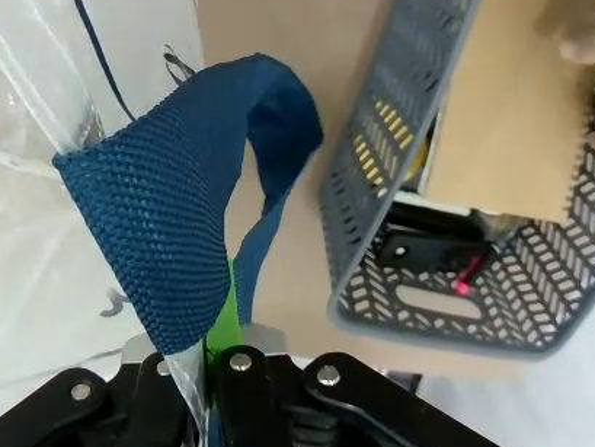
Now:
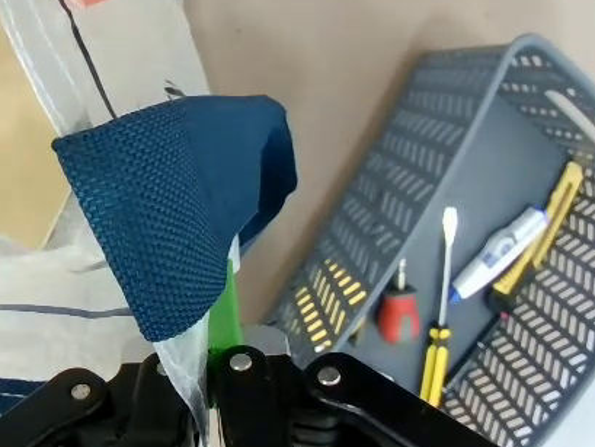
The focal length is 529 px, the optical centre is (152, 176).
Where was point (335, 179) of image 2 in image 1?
[371, 23]
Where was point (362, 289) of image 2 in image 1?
[410, 132]
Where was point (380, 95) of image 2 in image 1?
out of view
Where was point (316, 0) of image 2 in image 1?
out of view
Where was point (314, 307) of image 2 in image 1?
[370, 154]
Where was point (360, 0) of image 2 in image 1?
out of view
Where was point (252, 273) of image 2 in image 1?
hidden
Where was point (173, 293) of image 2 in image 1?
on the gripper
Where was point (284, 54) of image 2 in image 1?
out of view
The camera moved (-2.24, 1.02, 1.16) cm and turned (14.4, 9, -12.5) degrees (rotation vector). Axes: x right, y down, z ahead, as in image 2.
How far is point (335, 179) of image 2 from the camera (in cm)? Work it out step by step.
Same point in image 1: (371, 23)
Lens distortion: too large to triangulate
Estimated depth ≈ 37.3 cm
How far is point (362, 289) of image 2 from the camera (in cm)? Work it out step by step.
Same point in image 1: (410, 132)
Lens distortion: too large to triangulate
Estimated depth ≈ 28.0 cm
